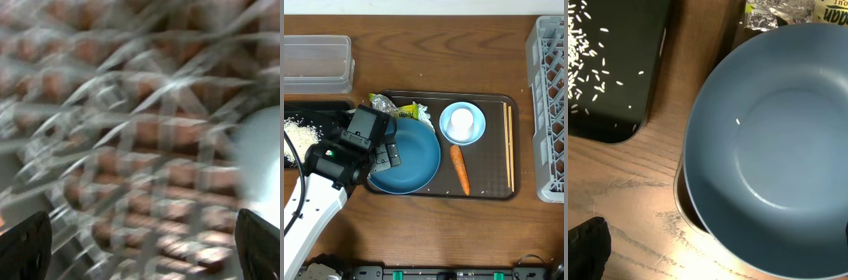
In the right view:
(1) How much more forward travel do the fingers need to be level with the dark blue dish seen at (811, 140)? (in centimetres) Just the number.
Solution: 14.7
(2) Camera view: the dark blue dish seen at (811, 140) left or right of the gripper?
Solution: right
